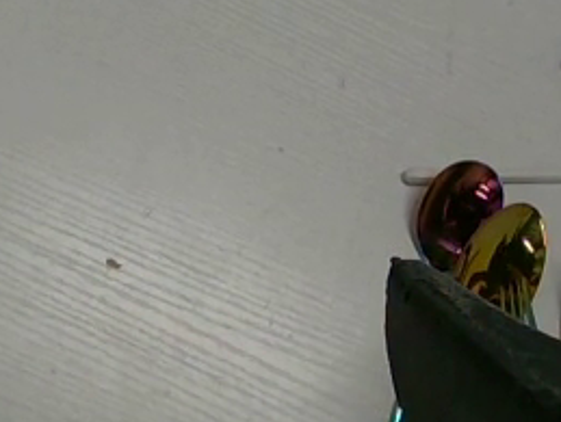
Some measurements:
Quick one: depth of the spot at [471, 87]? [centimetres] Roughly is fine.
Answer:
Approx. 47 cm
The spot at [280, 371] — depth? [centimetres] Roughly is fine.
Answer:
Approx. 39 cm
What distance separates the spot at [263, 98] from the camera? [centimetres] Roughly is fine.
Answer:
Approx. 43 cm
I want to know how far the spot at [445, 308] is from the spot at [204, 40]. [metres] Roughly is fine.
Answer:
Approx. 0.33 m
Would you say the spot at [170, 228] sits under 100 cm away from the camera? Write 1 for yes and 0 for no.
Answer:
1
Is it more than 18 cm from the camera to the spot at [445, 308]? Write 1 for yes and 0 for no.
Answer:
0
